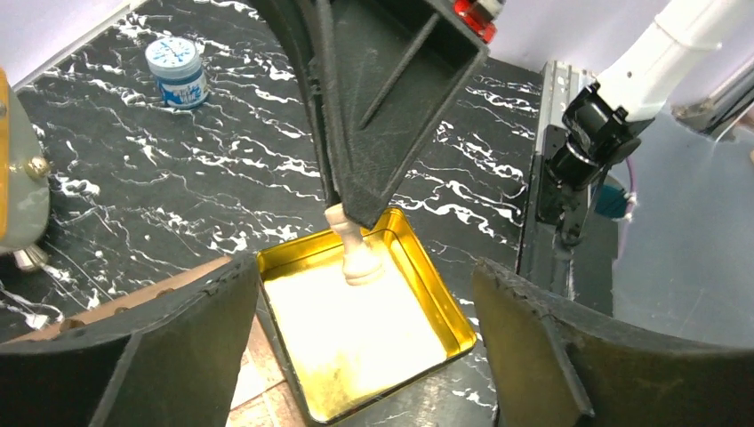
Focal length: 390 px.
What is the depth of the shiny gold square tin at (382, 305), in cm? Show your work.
Actual span ~ 17.1 cm
Opposite edges: (282, 342), (442, 284)
Apparent span = sqrt((442 - 282)**2 + (342 - 284)**2) = 170 px
Distance from the camera = focal length * actual span / apparent span = 390 * 17.1 / 170 = 39.2 cm
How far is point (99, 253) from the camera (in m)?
0.409
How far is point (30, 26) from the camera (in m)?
0.533
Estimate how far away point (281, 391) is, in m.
0.338
